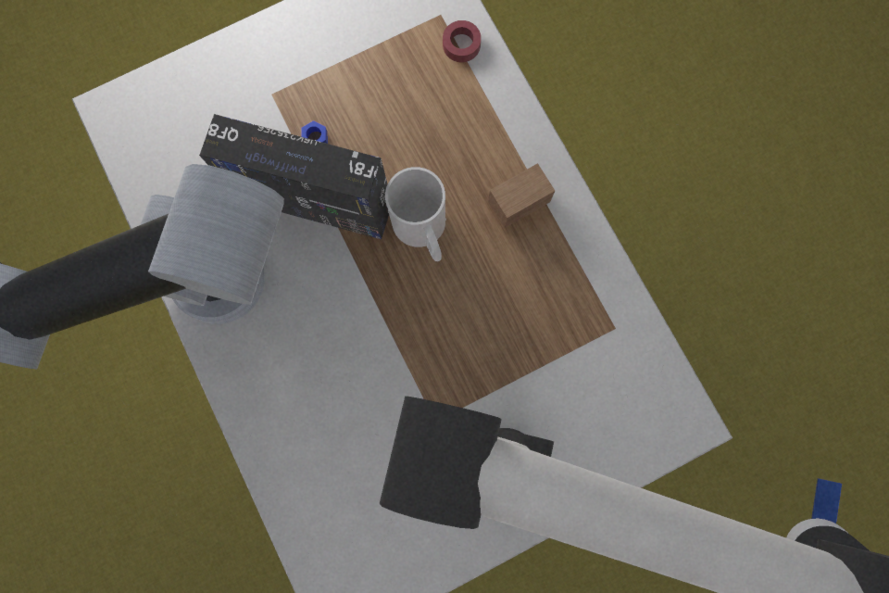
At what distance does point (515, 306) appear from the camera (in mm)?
968

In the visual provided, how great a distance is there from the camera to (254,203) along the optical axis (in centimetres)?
63.0

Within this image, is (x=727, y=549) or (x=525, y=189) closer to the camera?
(x=727, y=549)

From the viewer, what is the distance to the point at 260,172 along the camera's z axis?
830 mm

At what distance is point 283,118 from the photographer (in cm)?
101.7

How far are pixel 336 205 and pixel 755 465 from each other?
123.5cm

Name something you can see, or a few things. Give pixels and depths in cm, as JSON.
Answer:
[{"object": "mug", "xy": [417, 205], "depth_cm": 98.9}, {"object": "box", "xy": [304, 173], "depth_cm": 82.5}]

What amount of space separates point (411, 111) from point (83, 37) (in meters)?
1.27

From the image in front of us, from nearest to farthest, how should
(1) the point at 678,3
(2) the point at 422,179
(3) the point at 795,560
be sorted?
(3) the point at 795,560, (2) the point at 422,179, (1) the point at 678,3

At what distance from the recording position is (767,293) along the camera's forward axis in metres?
1.73

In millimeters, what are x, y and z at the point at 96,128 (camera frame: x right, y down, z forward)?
(-475, -230, 1017)

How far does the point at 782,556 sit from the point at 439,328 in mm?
554

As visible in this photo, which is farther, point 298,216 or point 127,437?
point 127,437

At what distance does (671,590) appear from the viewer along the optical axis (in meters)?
1.61

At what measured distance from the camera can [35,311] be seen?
739 mm

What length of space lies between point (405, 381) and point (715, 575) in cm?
54.2

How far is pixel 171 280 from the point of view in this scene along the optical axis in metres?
0.65

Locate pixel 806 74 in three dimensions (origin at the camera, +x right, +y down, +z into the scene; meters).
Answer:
(0.889, -0.545, 1.829)
